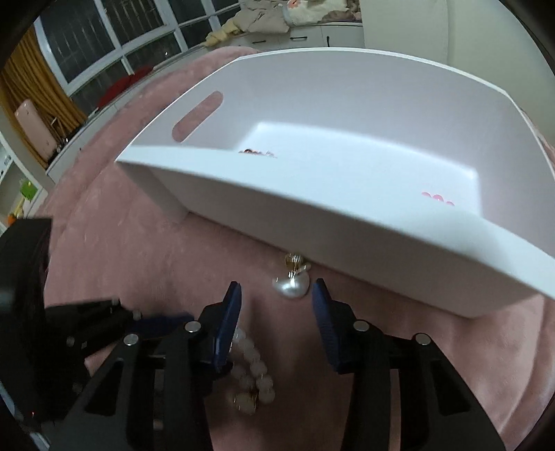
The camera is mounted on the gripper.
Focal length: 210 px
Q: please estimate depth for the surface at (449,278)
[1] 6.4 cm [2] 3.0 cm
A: [1]
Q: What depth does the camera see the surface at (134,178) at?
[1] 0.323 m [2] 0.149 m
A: [2]
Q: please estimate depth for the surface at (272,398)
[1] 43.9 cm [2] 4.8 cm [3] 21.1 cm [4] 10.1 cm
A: [4]
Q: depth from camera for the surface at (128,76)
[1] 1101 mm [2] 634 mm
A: [1]
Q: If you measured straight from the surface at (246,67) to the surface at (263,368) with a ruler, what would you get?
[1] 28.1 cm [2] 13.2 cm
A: [1]
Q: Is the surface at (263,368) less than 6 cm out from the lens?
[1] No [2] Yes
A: [1]
